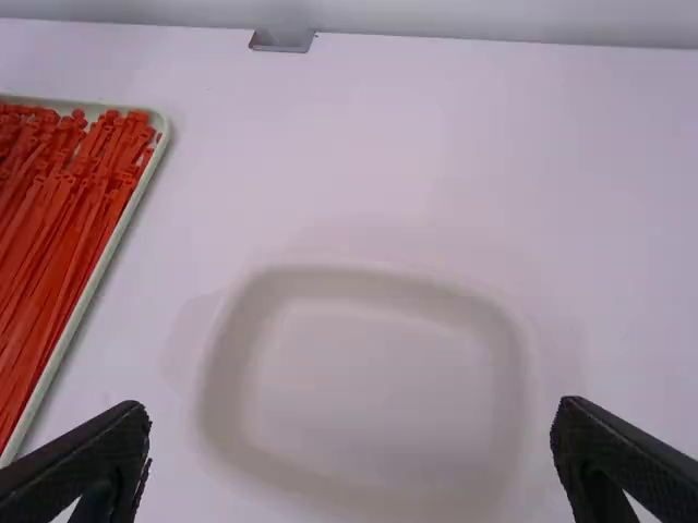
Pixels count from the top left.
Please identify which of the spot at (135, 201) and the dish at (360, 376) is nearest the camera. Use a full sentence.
Of the two, the spot at (135, 201) and the dish at (360, 376), the one nearest the camera is the dish at (360, 376).
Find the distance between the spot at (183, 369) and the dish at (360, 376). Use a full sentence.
The real-world distance between the spot at (183, 369) and the dish at (360, 376) is approximately 4.8 inches.
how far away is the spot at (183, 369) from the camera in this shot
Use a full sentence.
The distance from the camera to the spot at (183, 369) is 11.5 inches.
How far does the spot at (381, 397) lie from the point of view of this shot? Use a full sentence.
Relative to the camera, the spot at (381, 397) sits at a depth of 10.5 inches.
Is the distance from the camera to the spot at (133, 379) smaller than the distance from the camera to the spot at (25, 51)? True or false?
true
